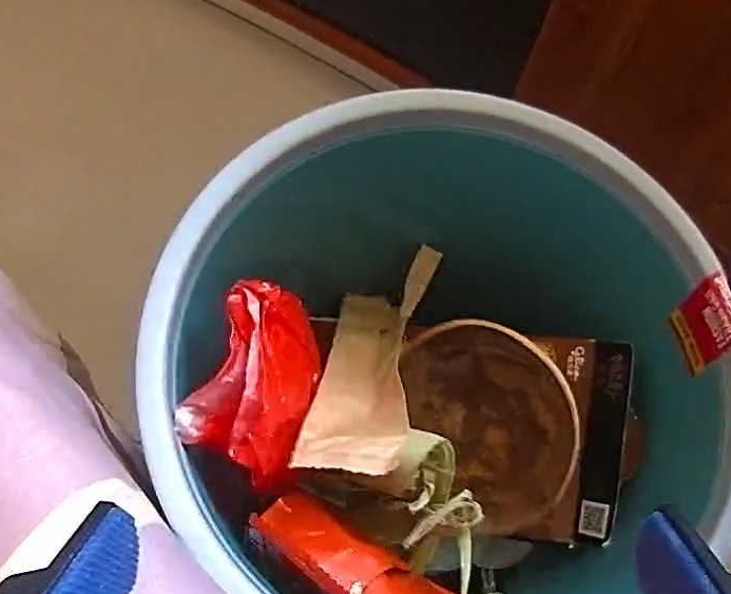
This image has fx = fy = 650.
What's the range from the camera to the point at (275, 541)? (in cm)
roughly 22.2 cm
How far back from the lens is the point at (306, 497)? (in cm)
roughly 24.5 cm
Where along the depth axis is the point at (252, 297), counting from the camera? (in cm)
roughly 21.8 cm
Is the point at (315, 405) located more distant from the camera compared to the point at (301, 44)? Yes or no?
no
Guess how far the point at (710, 98) is from the lens. (in cm)
roughly 47.3 cm
Can you estimate how far the point at (710, 98) is from the point at (252, 297)? (in cm)
roughly 44.7 cm
Is the point at (235, 273) more distant from the camera than 20 cm? Yes or no?
yes
